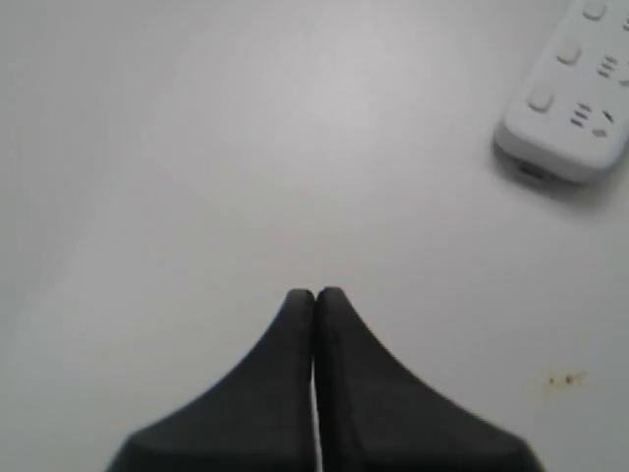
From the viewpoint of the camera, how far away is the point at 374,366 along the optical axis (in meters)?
0.08

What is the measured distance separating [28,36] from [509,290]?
1.401ft

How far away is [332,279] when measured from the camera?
0.30 meters

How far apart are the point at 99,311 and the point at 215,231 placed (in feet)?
0.29

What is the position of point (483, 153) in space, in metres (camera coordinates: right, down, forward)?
(0.115, -0.041, 0.329)

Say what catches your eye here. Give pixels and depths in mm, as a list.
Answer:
- power strip (575, 97): 302 mm

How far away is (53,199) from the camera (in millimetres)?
349

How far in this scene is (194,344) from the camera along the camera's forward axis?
298 mm

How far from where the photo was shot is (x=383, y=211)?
32.0 cm

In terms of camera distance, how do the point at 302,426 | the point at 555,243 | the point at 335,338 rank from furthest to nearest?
1. the point at 555,243
2. the point at 335,338
3. the point at 302,426

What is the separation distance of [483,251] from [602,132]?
0.10 meters

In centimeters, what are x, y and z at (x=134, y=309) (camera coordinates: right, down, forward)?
(-11.4, 6.1, 31.1)

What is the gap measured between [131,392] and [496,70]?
0.33 m

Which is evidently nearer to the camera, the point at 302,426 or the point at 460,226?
the point at 302,426

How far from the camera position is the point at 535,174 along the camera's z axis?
0.32 m

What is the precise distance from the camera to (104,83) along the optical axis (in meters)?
0.39

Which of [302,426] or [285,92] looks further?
[285,92]

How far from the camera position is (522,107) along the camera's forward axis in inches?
11.94
